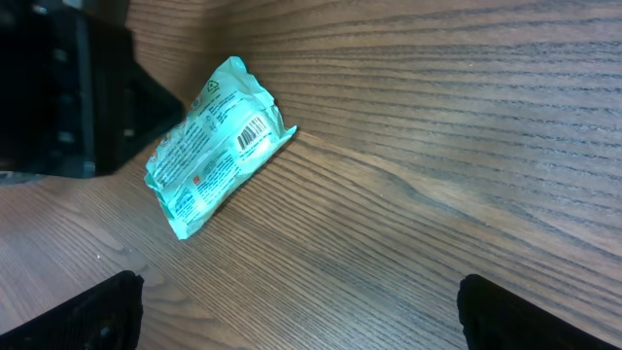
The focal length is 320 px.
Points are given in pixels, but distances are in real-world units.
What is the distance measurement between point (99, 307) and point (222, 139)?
0.542 feet

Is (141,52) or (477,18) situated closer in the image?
(477,18)

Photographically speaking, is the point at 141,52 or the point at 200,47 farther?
the point at 141,52

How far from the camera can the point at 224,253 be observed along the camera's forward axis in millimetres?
252

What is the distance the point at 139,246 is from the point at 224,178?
0.150 meters

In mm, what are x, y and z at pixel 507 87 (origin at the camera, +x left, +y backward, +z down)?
(-103, -161, -45)

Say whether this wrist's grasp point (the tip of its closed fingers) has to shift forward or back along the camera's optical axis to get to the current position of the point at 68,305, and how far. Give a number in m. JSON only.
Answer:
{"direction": "back", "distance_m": 0.026}

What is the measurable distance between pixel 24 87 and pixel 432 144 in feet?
0.620

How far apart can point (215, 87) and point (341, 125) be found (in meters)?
0.095

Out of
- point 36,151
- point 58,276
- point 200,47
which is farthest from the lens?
point 58,276

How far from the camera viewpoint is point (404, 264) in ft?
0.603

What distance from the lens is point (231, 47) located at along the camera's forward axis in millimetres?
254

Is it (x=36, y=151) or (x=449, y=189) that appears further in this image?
(x=449, y=189)

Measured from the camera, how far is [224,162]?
224 mm

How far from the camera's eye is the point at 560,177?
0.149 m

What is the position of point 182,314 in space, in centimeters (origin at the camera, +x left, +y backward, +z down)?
(11.1, -27.5, 12.4)

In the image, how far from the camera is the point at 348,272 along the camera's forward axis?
20.1 centimetres

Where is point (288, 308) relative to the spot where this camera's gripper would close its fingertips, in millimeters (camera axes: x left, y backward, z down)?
(14, -127, 60)

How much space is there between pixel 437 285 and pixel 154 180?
0.721 feet

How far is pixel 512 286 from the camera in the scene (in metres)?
0.158

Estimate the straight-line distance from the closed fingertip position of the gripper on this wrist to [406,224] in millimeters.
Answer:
106

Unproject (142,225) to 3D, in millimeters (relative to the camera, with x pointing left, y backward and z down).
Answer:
(161, -304, 50)

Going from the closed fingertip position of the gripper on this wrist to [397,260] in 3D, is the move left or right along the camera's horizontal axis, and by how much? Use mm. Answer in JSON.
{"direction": "right", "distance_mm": 53}

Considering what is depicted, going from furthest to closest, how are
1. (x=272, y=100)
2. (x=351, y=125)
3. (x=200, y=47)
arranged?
(x=200, y=47)
(x=272, y=100)
(x=351, y=125)

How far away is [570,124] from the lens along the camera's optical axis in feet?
0.485

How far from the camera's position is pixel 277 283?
0.745 feet

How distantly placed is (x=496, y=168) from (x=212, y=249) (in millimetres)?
211
